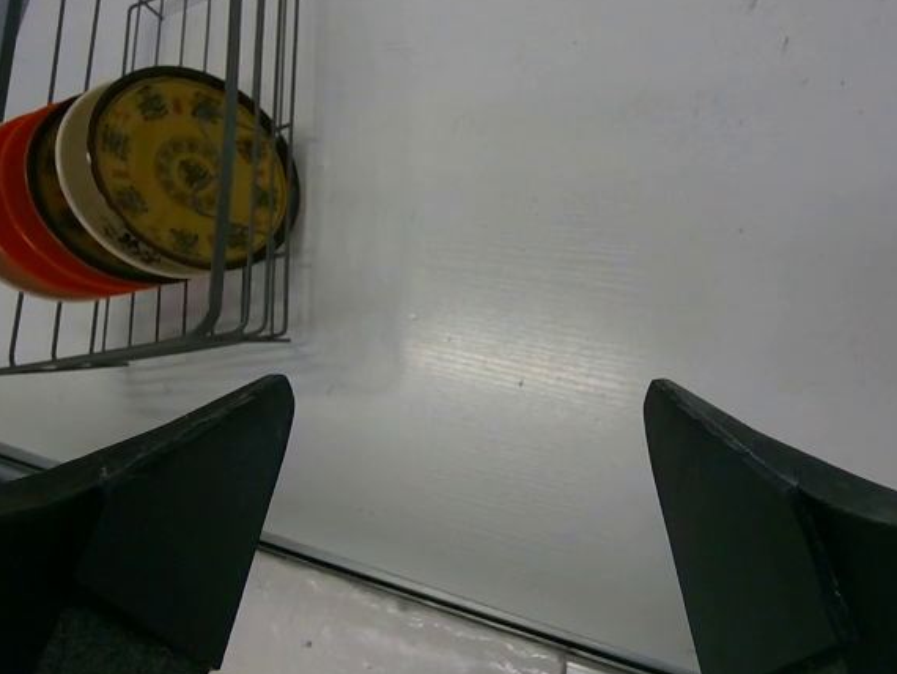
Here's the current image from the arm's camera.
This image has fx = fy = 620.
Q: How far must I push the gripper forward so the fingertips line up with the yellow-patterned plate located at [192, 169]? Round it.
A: approximately 0.28 m
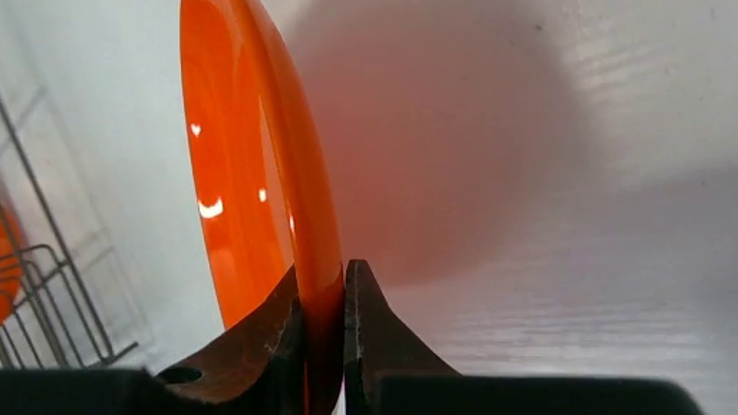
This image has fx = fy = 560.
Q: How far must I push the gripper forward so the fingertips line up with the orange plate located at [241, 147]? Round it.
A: approximately 0.08 m
